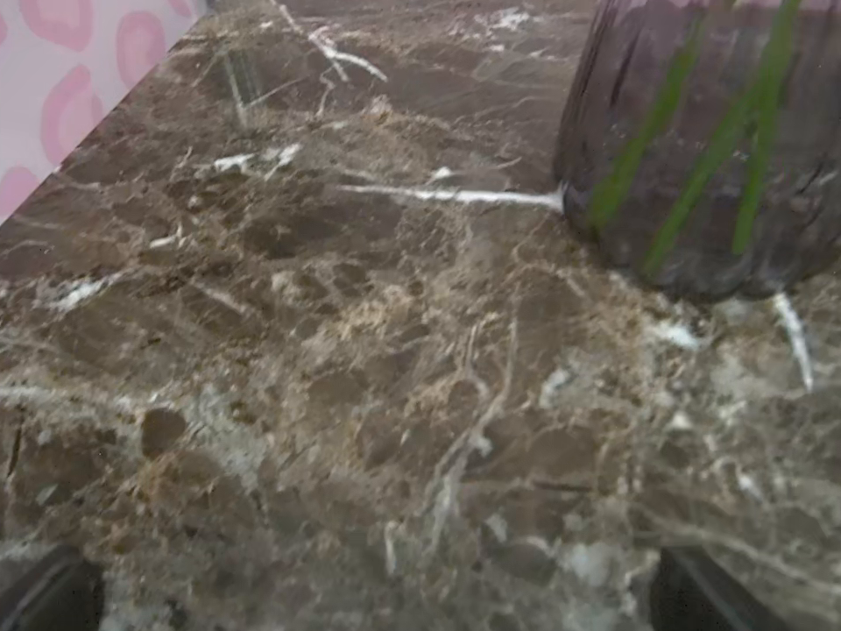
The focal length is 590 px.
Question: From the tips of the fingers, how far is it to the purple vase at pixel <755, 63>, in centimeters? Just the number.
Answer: 15.0

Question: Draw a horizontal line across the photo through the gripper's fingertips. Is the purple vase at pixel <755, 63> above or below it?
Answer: above

